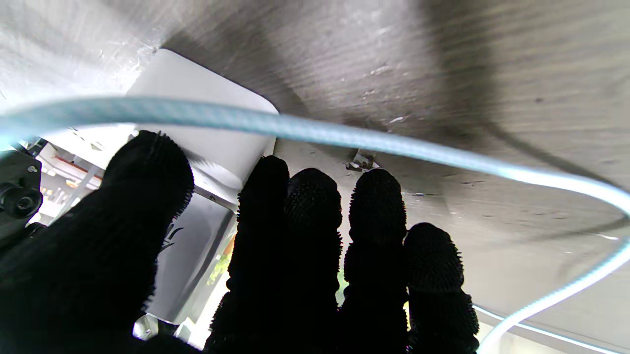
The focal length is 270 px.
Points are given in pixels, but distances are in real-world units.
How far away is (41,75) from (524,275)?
1.096 ft

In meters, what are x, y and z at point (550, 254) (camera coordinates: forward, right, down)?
(0.107, 0.097, 0.027)

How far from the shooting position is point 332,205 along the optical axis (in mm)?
84

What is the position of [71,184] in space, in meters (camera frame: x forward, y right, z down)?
(1.649, -1.466, -0.022)

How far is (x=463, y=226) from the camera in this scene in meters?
0.12

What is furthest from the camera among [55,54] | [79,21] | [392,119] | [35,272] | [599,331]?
[599,331]

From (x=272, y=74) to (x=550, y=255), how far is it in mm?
127

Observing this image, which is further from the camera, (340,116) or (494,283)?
(494,283)

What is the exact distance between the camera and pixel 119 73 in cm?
12.7

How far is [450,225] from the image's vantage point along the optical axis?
12.3cm

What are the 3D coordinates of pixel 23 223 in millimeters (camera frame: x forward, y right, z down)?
(166, -179, 22)

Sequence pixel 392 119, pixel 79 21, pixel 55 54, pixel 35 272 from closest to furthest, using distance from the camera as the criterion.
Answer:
pixel 35 272 → pixel 392 119 → pixel 79 21 → pixel 55 54

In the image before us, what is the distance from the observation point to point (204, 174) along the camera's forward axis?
3.68 inches

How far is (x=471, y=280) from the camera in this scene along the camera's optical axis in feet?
0.65

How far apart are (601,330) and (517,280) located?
78 mm

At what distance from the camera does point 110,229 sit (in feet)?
0.18

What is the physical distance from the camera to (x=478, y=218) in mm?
105

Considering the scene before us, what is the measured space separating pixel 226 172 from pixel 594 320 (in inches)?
8.97

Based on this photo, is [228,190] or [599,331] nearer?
[228,190]

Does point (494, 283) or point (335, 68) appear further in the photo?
point (494, 283)

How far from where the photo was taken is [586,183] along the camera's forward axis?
0.207 feet

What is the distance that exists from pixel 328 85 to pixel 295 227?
42 millimetres
